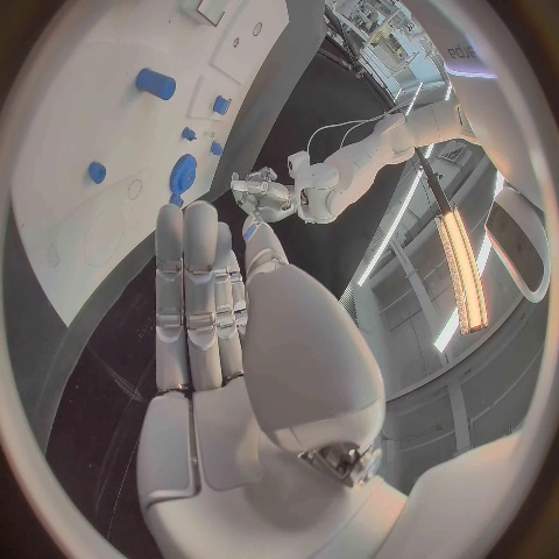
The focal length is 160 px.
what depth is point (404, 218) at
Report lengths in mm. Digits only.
2597
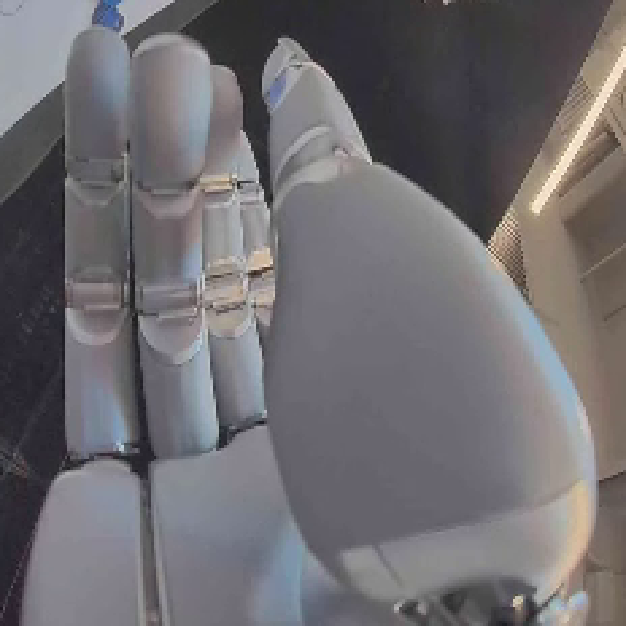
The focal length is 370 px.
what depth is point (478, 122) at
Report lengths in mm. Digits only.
1104
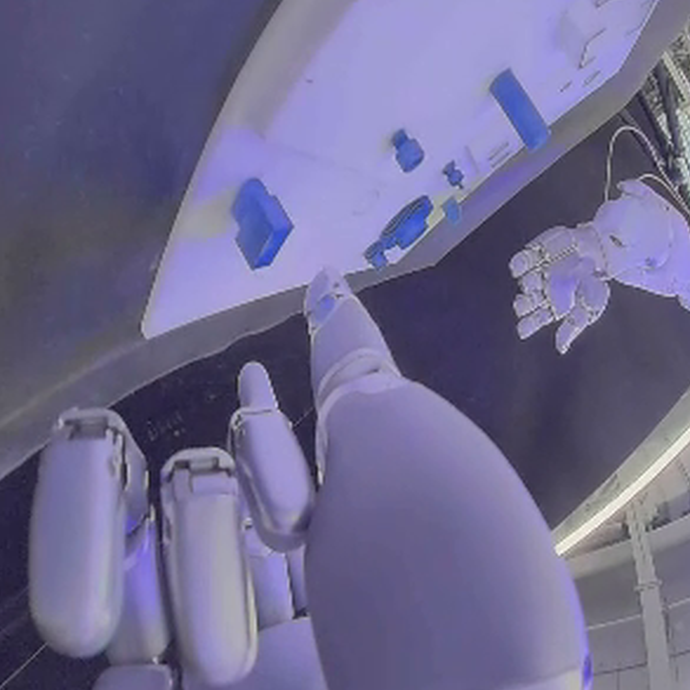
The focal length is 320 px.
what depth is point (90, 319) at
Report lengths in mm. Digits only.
117
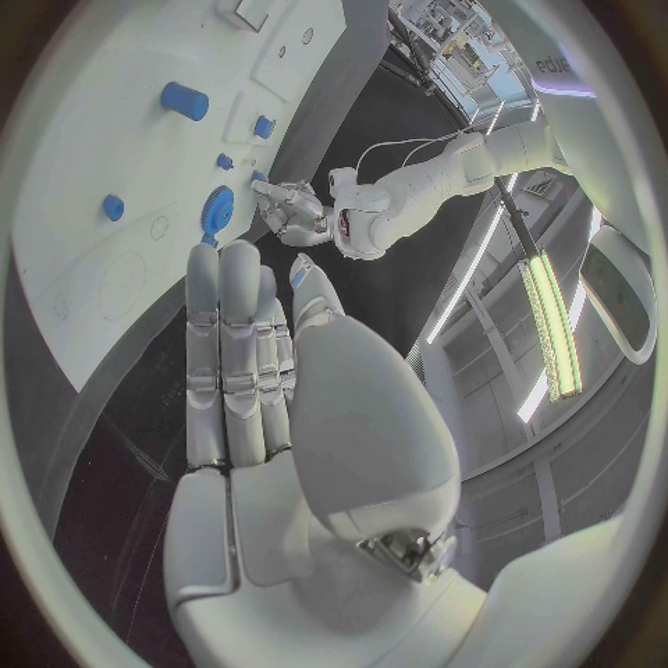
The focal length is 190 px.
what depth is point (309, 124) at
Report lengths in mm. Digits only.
329
